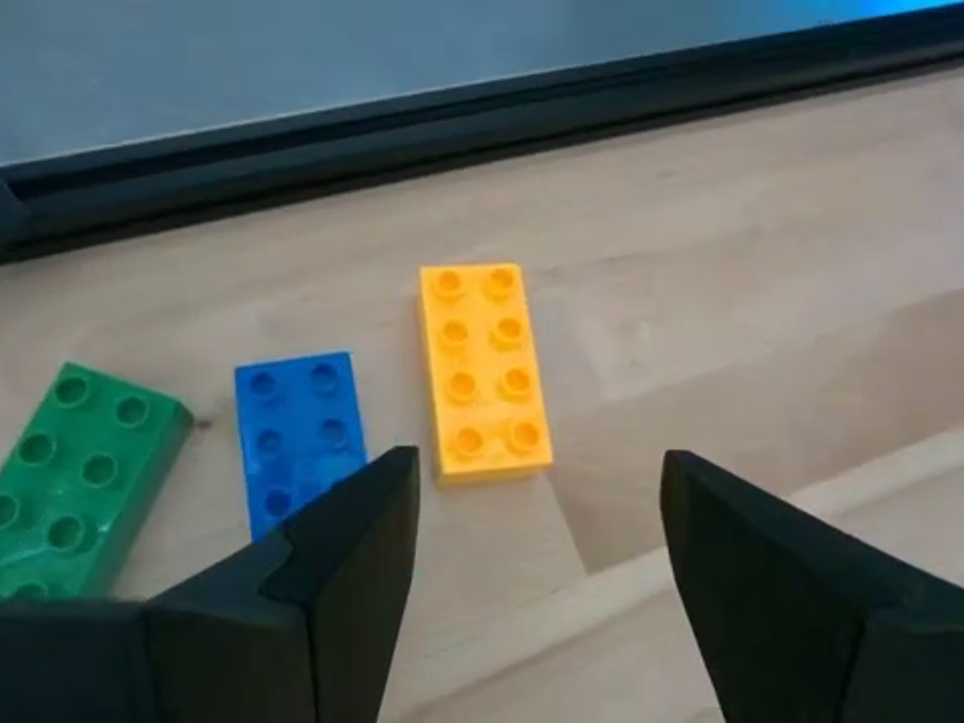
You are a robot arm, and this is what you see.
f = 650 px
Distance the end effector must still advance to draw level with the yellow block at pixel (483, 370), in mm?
83 millimeters
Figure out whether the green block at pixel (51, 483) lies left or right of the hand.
left
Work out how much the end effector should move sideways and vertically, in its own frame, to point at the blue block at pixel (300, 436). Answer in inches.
left: 2.3 inches and down: 0.8 inches
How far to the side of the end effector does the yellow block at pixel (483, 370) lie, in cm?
left: 1.0 centimeters
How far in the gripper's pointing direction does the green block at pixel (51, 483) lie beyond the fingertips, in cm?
4.3 centimeters
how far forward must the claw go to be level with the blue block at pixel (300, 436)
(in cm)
6.0 centimeters
